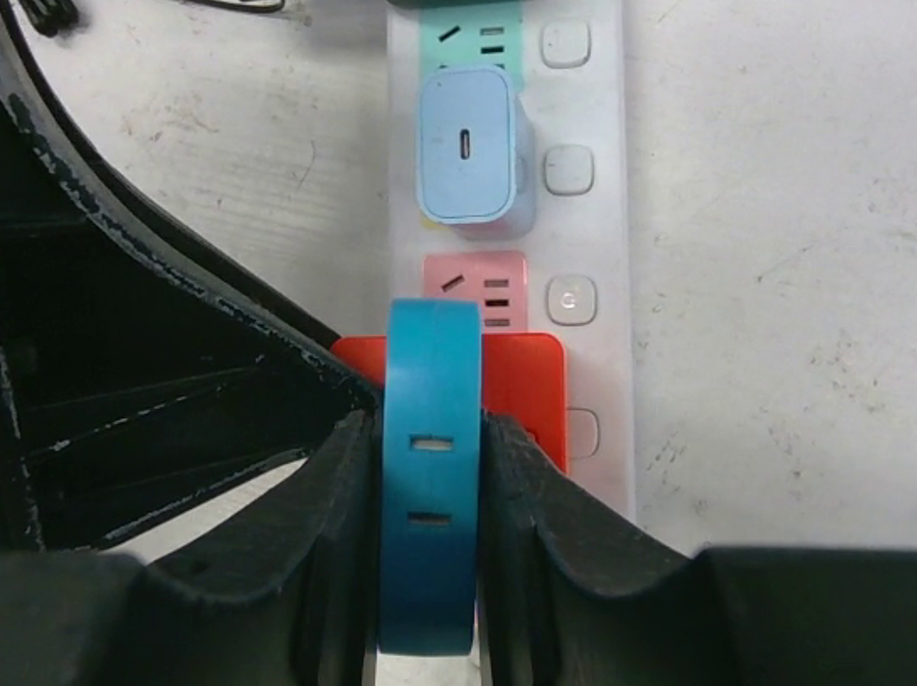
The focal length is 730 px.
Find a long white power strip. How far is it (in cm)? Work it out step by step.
Location: (549, 36)
Edge pixels: (391, 230), (627, 224)
Apparent size = √((627 − 391)² + (230 − 224)²) = 236 px
True size ≈ 7.7 cm
Distance = focal length × true size ÷ apparent size = 730 × 7.7 ÷ 236 = 23.8 cm
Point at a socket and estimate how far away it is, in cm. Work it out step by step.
Location: (475, 276)
Edge pixels: (423, 294), (527, 291)
Apparent size = √((527 − 423)² + (294 − 291)²) = 104 px
True size ≈ 3.4 cm
Distance = focal length × true size ÷ apparent size = 730 × 3.4 ÷ 104 = 23.9 cm
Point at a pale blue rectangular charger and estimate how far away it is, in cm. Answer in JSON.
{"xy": [475, 128], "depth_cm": 19.5}
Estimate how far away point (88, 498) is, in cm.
14.0
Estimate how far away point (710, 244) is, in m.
0.256
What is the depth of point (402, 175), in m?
0.250
